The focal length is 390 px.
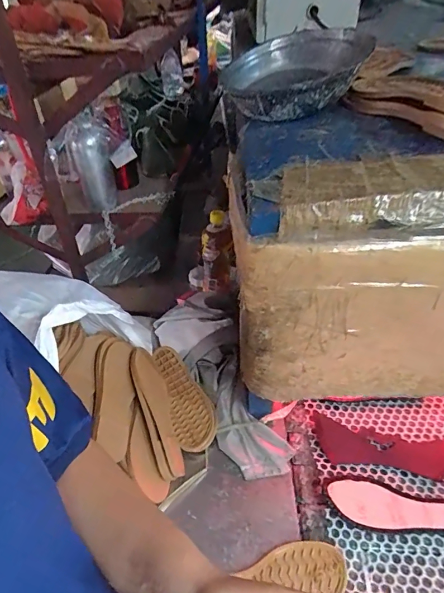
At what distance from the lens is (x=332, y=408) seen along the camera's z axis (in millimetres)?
744

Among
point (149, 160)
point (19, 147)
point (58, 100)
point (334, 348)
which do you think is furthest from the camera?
point (149, 160)

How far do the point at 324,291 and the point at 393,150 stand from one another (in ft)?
0.612

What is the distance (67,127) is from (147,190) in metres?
0.310

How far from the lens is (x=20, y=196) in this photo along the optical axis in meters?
0.919

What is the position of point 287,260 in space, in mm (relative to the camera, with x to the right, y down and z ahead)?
(73, -36, 482)

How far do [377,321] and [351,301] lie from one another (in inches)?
1.89

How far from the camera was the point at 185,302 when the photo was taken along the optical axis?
0.903 meters

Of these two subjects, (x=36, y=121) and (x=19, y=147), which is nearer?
(x=36, y=121)

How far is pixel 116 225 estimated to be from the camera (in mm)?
987

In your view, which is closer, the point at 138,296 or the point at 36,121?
the point at 36,121

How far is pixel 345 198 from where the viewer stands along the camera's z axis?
45.6 cm

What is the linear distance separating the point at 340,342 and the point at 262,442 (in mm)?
225

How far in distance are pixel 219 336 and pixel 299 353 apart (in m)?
0.246

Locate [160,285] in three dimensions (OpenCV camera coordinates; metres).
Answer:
(-0.197, -0.027, 1.239)

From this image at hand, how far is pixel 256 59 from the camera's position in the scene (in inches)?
30.20

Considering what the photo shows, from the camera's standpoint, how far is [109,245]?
994 millimetres

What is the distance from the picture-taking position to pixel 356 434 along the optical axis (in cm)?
70.7

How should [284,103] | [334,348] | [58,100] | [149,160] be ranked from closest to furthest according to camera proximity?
[334,348], [284,103], [58,100], [149,160]

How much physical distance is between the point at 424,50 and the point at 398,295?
705 millimetres

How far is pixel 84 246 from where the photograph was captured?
1.224 m

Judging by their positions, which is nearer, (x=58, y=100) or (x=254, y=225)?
(x=254, y=225)

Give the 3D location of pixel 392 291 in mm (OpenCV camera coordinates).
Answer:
(195, 0, 498)
